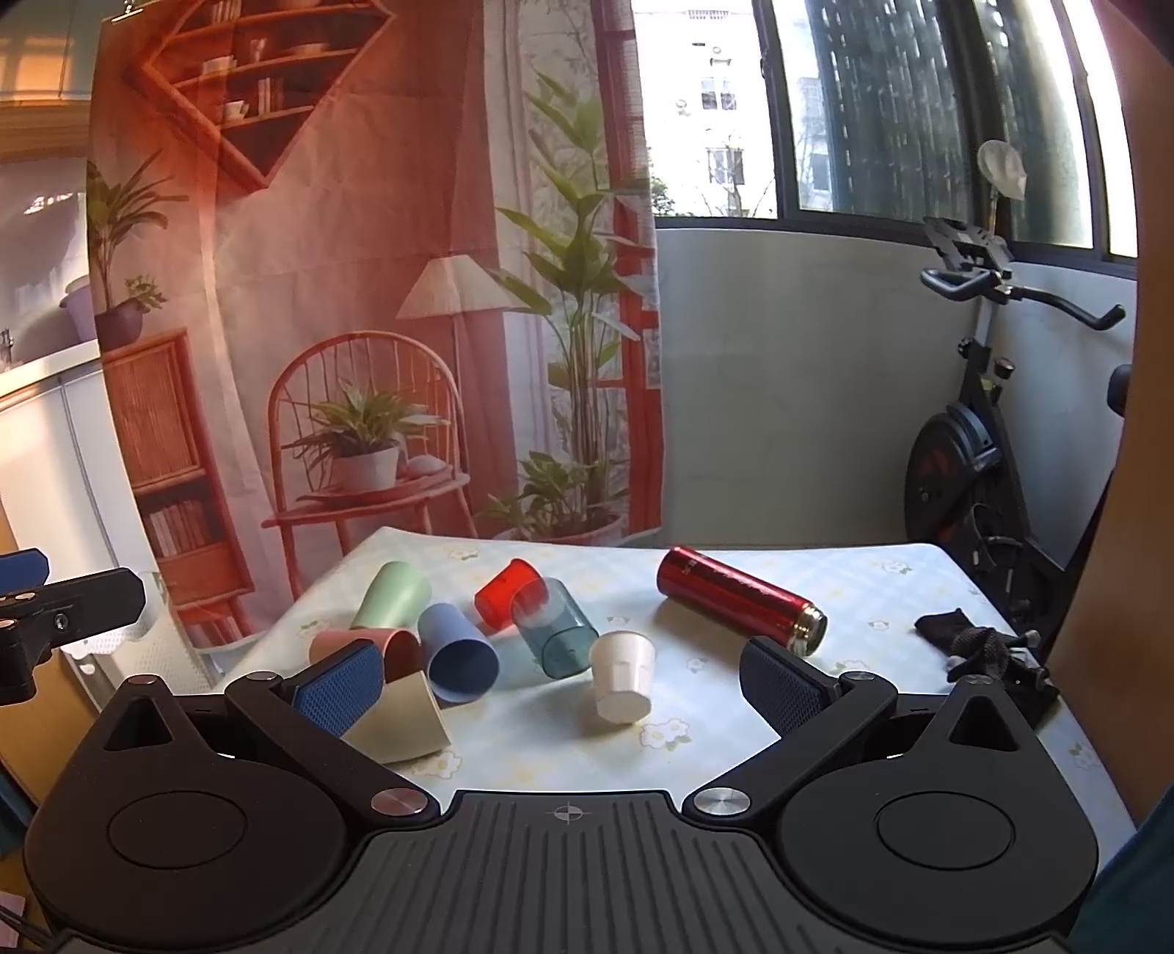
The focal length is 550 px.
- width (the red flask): 60 mm
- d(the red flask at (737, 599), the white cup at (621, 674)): 168 mm
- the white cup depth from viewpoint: 453 mm
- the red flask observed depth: 548 mm
